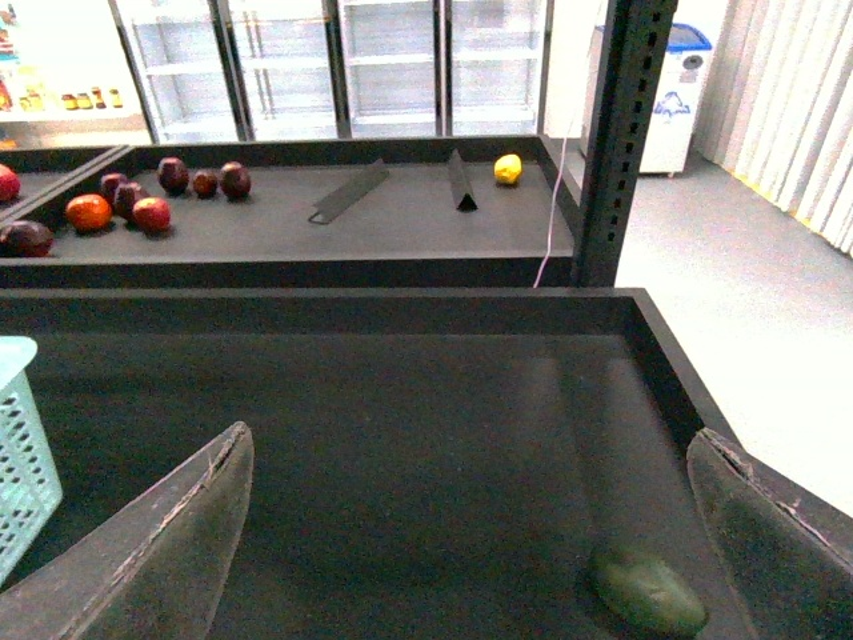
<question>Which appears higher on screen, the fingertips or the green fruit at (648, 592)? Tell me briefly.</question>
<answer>The fingertips are higher in the picture.</answer>
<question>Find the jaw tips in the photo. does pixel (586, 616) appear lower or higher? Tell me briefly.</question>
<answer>Pixel (586, 616) is lower in the photo.</answer>
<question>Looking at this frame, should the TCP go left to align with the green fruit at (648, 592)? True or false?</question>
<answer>false</answer>
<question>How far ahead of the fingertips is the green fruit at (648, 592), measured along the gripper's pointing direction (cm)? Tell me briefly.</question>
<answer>The gripper's remaining advance to be level with the green fruit at (648, 592) is 18.9 cm.</answer>
